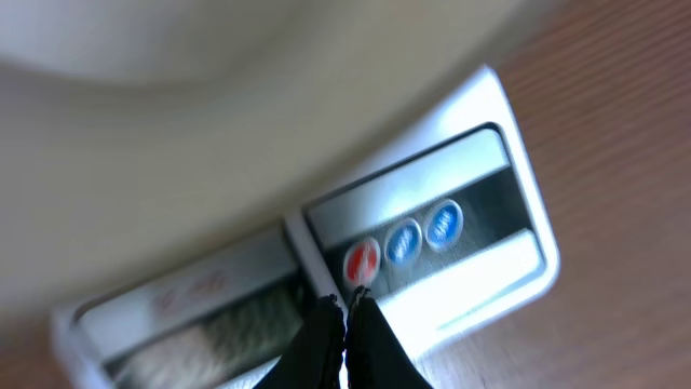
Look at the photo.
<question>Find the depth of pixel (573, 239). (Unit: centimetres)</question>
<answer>13.4 cm.</answer>
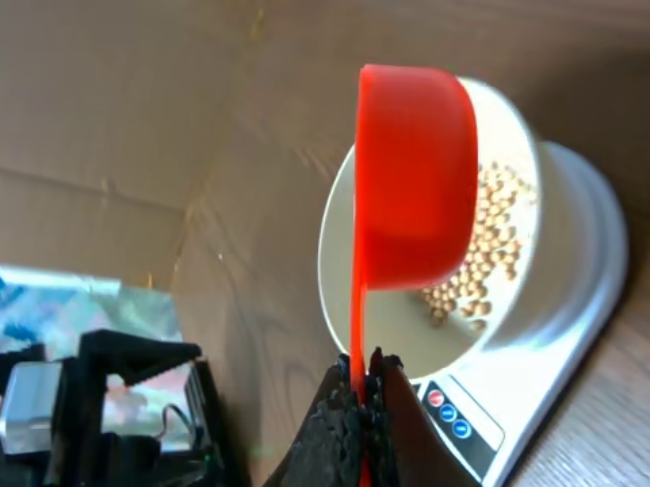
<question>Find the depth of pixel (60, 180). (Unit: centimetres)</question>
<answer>88.1 cm.</answer>
